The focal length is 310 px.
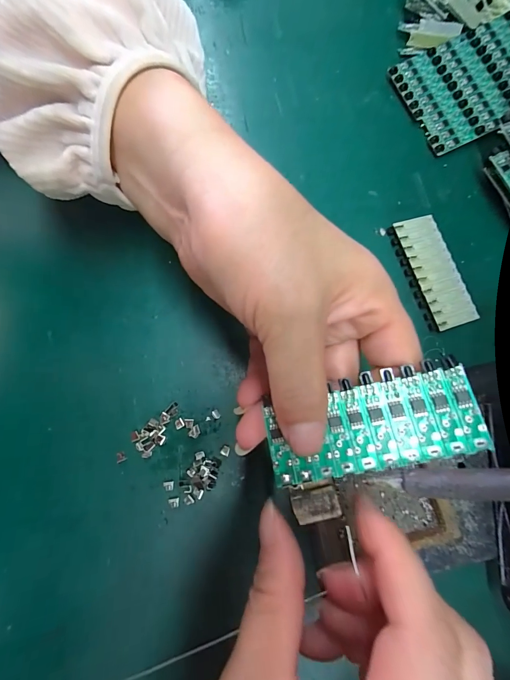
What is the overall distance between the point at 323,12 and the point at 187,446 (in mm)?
358

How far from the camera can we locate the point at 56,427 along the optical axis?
190 mm

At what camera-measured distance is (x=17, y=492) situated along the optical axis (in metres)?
0.185

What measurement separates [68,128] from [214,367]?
141 millimetres

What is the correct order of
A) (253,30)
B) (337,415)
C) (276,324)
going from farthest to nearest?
(253,30), (337,415), (276,324)

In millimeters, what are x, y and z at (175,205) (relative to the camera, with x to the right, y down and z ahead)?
(-31, -53, 124)

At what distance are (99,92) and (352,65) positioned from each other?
0.216 m

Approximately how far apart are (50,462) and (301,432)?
161 mm

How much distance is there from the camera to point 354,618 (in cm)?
11.7

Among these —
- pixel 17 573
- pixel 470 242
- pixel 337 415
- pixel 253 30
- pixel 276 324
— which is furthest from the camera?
pixel 253 30

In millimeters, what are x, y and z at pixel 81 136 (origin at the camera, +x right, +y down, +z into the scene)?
(-78, -92, 142)

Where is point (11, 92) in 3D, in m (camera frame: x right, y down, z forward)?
(-0.116, -0.118, 0.150)

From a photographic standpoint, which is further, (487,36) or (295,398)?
(487,36)

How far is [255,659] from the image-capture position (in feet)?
0.328

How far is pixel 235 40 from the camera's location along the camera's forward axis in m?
0.250

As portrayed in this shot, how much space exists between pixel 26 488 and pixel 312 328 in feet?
0.643

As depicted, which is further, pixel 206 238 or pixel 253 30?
pixel 253 30

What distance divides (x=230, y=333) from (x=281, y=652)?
150 mm

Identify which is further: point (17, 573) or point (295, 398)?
point (17, 573)

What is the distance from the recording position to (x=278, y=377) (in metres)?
0.108

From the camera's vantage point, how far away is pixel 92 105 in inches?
5.26

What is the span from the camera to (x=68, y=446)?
7.44 inches

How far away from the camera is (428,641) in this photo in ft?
0.272
